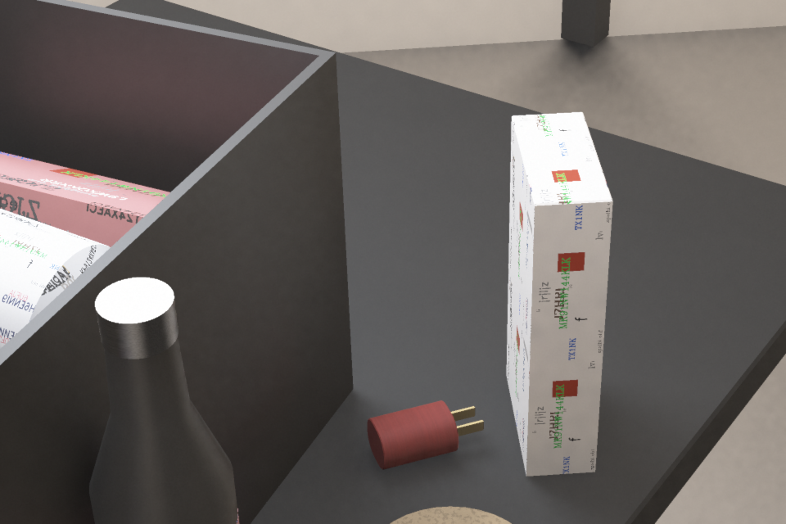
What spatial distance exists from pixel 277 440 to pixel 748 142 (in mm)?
2277

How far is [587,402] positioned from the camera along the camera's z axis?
0.815 meters

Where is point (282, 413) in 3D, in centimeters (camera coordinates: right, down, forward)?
(-5.9, 8.1, 82.4)

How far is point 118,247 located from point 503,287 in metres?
0.394

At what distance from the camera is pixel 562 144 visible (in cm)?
78.9

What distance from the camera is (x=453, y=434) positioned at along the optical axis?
2.776ft

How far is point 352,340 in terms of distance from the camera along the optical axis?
94.8 cm

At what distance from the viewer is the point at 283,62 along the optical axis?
2.605 feet

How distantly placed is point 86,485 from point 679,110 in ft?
8.331

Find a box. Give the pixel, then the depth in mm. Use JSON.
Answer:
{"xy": [557, 291], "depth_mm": 773}

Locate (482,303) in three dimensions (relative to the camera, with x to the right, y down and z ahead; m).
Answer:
(0.057, 0.026, 0.976)

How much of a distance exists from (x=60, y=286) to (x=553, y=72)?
2626mm

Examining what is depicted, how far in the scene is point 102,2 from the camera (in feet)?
10.494

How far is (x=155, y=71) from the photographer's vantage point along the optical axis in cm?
83.5

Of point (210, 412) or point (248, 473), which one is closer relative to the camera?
point (210, 412)

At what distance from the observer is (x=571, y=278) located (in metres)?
0.769

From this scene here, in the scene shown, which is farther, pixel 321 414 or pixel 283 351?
pixel 321 414
